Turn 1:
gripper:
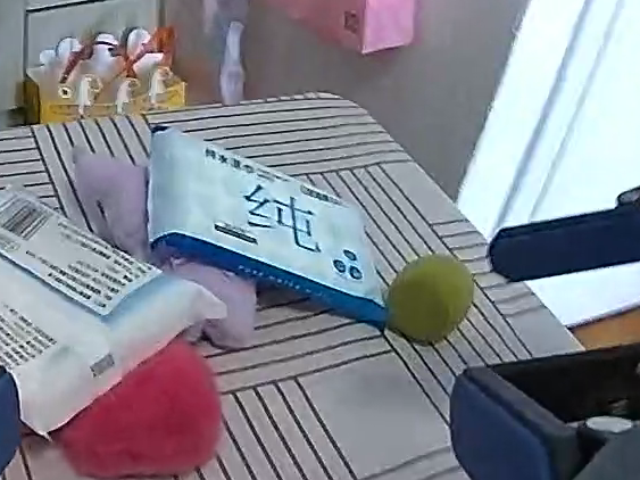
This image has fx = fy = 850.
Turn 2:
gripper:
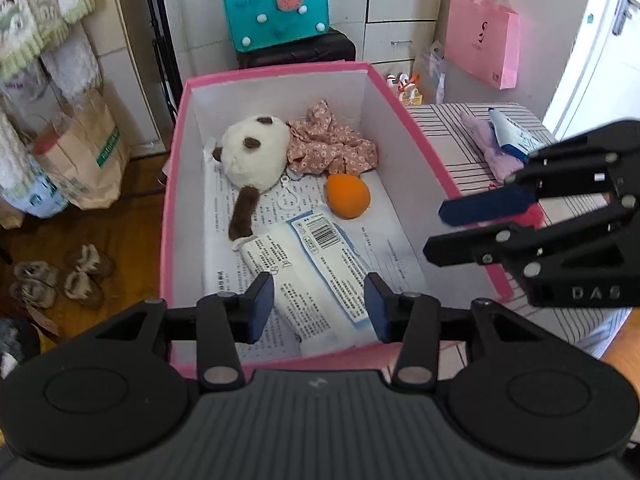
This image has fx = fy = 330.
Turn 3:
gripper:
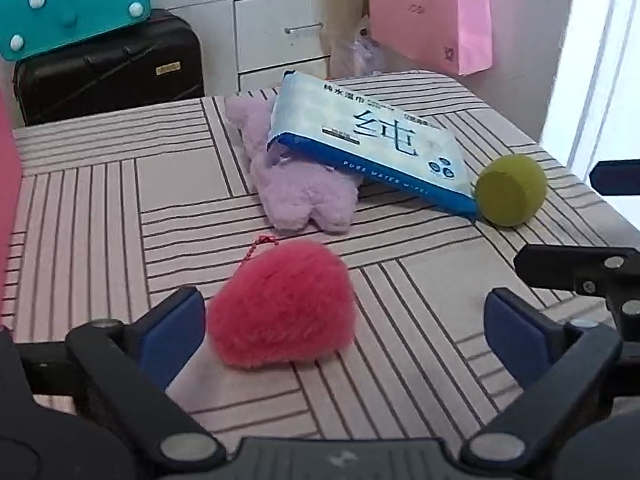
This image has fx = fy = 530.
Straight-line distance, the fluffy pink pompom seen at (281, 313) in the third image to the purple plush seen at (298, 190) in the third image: 8.9 centimetres.
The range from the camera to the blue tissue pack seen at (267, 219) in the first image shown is 40.2 centimetres.
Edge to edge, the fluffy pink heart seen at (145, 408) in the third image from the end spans 6.1 centimetres.
